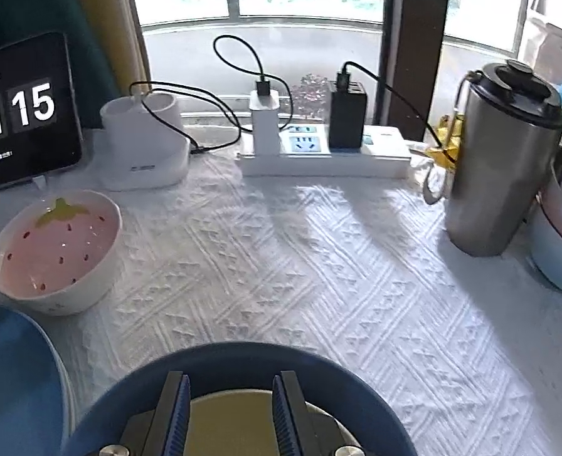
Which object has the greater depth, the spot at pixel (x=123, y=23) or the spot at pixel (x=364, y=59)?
Between the spot at pixel (x=123, y=23) and the spot at pixel (x=364, y=59), the greater distance from the camera belongs to the spot at pixel (x=364, y=59).

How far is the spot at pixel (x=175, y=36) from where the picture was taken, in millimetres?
Judging by eye, the spot at pixel (x=175, y=36) is 1737 millimetres from the camera.

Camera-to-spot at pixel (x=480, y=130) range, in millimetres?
Measured from the camera, the spot at pixel (x=480, y=130) is 271 millimetres away.

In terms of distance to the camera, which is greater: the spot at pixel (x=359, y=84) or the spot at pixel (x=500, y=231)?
For the spot at pixel (x=359, y=84) versus the spot at pixel (x=500, y=231), the deeper object is the spot at pixel (x=359, y=84).

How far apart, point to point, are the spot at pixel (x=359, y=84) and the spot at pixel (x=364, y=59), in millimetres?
The spot at pixel (x=359, y=84) and the spot at pixel (x=364, y=59) are 1552 millimetres apart.

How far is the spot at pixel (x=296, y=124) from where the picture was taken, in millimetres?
The distance from the camera to the spot at pixel (x=296, y=124) comes out to 453 millimetres.

